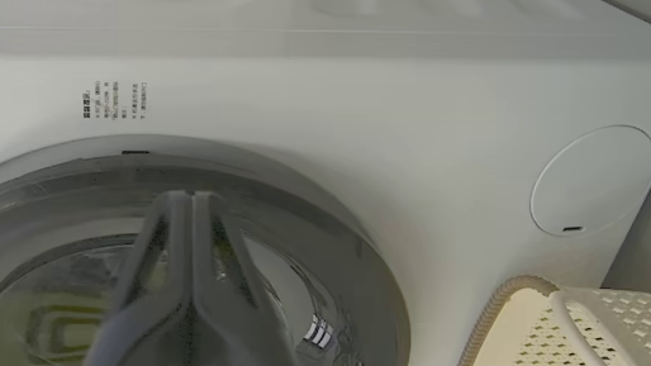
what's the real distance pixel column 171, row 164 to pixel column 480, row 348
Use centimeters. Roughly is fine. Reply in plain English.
Roughly 36 centimetres.
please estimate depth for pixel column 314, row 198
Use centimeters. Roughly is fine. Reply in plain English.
It's roughly 44 centimetres from the lens.
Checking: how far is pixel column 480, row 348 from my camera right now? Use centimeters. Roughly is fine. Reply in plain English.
Pixel column 480, row 348 sits about 63 centimetres away.
